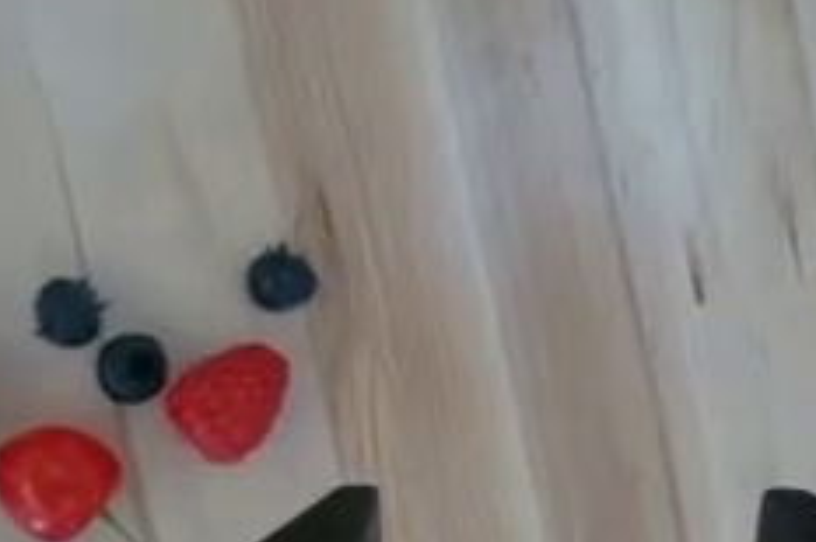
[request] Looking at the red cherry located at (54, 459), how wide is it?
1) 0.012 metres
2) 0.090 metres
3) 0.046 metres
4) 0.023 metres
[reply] 4
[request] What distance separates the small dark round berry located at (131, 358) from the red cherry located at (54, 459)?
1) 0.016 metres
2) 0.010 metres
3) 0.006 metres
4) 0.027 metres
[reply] 4
